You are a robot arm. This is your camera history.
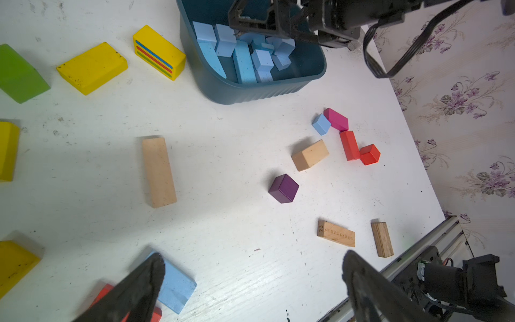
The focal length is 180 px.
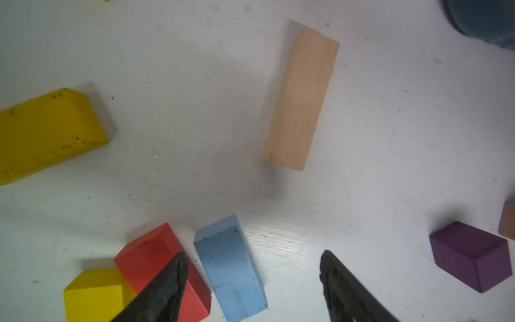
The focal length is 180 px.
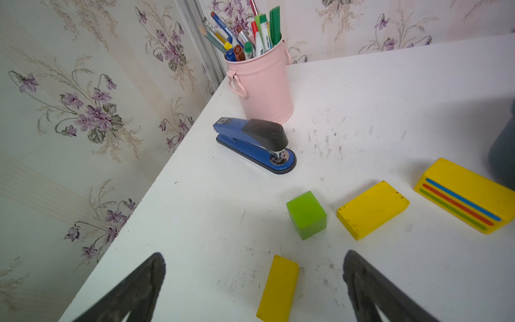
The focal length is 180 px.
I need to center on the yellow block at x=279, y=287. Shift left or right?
right

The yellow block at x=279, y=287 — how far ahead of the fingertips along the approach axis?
3.3 cm

